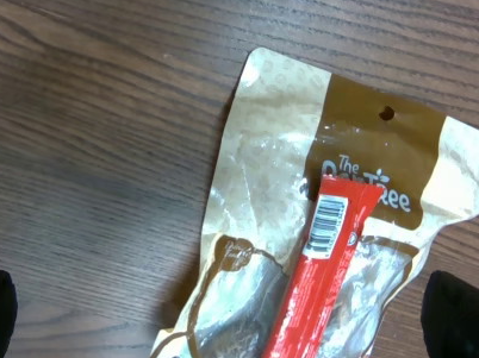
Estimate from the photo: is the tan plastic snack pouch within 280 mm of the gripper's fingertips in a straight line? Yep
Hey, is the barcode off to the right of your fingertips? Yep
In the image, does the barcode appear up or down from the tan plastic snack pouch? Down
